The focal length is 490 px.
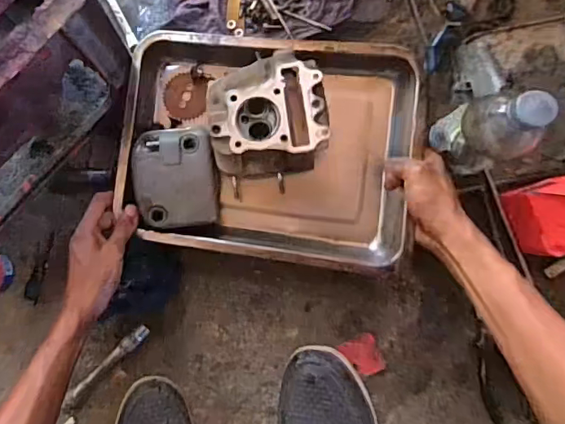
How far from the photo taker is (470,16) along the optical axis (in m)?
0.709

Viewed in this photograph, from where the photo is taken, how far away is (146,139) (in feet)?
1.880

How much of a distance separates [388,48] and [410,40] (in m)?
0.127

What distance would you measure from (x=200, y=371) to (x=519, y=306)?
369mm

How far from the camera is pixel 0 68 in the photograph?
381 millimetres

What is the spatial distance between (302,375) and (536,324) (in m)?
0.251

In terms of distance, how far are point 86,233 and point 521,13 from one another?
2.165ft

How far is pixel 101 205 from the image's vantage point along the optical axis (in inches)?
22.62

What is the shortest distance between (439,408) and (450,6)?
51.2cm

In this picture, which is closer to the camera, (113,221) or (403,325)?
(113,221)

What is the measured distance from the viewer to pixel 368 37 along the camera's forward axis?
0.690 metres

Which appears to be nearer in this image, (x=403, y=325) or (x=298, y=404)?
(x=298, y=404)

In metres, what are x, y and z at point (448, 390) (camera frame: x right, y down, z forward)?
(0.188, 0.209, 0.692)

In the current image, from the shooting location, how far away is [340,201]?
2.140 feet

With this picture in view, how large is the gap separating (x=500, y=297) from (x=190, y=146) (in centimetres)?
33.9

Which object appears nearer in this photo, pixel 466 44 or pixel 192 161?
pixel 192 161

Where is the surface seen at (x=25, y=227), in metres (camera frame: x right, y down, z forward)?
(-0.357, 0.023, 0.628)

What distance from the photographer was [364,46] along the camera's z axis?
585mm

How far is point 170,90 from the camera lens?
0.623 m

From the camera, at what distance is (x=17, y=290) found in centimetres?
62.1

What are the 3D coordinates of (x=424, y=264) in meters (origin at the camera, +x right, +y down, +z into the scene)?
(0.168, 0.060, 0.693)
